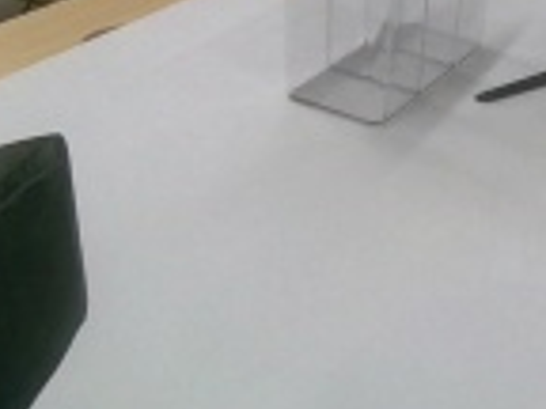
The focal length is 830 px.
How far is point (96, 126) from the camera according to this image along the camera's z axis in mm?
414

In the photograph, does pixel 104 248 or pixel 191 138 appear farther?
pixel 191 138

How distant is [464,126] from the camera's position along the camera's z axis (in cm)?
40.6

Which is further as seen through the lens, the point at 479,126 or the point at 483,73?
the point at 483,73

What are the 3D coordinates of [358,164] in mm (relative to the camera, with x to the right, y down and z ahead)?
(40, -19, 380)

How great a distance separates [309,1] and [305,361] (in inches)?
7.35

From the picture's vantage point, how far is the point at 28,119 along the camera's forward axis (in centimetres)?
42.2

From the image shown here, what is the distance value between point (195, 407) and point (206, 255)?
7.4cm

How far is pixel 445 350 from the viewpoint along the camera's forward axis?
0.928 feet

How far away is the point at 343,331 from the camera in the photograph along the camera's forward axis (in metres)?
0.293

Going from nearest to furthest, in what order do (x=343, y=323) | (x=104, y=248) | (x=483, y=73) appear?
(x=343, y=323), (x=104, y=248), (x=483, y=73)

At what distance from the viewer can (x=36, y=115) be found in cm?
42.5

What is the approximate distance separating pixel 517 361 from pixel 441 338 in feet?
0.088

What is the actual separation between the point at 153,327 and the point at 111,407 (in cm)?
3.5

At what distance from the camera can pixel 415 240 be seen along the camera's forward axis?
333mm

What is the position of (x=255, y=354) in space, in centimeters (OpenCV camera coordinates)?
(-0.4, 4.9, 28.6)

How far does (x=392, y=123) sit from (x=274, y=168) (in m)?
0.070

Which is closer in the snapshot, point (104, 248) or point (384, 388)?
point (384, 388)

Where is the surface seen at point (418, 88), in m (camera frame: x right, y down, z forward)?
(0.078, -0.062, 0.430)

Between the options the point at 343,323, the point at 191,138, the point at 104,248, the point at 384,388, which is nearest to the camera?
the point at 384,388

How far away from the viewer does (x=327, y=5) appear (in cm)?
38.9

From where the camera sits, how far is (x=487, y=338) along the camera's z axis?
28.6 centimetres

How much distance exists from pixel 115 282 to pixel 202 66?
0.598ft
